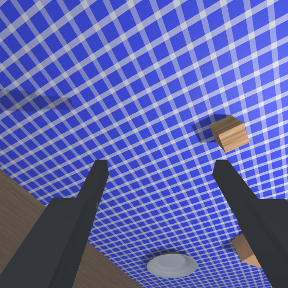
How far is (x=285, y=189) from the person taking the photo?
335 millimetres

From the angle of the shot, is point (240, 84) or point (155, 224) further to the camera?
point (155, 224)

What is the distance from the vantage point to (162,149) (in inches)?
11.42

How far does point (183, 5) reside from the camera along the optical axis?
0.189 metres

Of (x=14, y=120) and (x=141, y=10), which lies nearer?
(x=141, y=10)

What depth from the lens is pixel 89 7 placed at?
191mm

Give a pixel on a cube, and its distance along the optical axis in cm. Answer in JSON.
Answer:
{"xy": [229, 133], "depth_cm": 23.1}

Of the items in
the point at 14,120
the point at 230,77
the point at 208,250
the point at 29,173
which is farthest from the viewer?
the point at 208,250

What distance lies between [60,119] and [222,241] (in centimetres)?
52.6

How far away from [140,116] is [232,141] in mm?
154

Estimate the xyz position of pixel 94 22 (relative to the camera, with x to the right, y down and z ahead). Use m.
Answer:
(-0.065, -0.160, 0.199)

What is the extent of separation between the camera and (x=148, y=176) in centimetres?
32.2

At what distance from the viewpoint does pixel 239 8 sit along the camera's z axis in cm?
19.0

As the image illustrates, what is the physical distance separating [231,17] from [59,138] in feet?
1.067

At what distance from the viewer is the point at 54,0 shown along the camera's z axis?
0.618 ft

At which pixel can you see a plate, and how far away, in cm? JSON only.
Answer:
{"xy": [172, 265], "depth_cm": 49.9}

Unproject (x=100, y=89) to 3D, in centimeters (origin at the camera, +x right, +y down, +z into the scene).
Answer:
(-7.0, -8.6, 23.9)

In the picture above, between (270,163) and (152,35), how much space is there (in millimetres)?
324

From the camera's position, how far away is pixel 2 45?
0.695 ft
